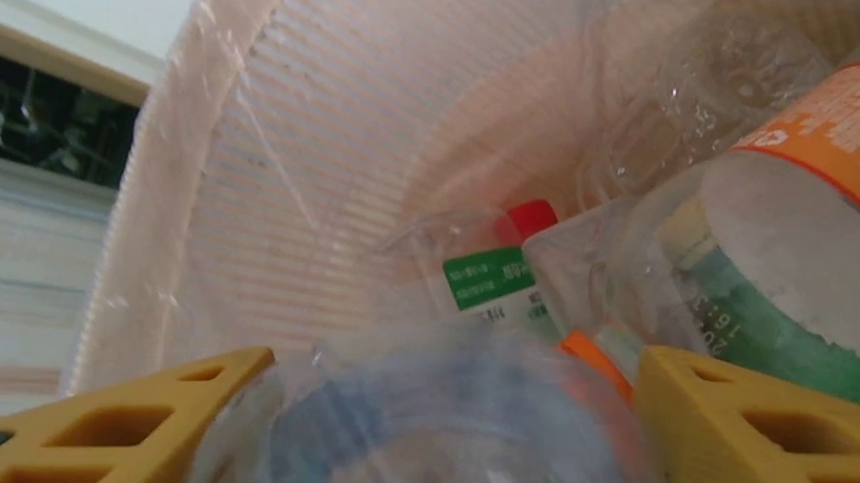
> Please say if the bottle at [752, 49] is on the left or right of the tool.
right
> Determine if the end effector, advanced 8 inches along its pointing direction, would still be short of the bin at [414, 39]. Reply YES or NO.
NO
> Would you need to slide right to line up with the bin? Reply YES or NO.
NO
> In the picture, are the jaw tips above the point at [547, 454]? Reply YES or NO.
YES
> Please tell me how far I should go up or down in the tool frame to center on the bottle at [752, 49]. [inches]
0.9 up
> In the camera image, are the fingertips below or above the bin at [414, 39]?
below
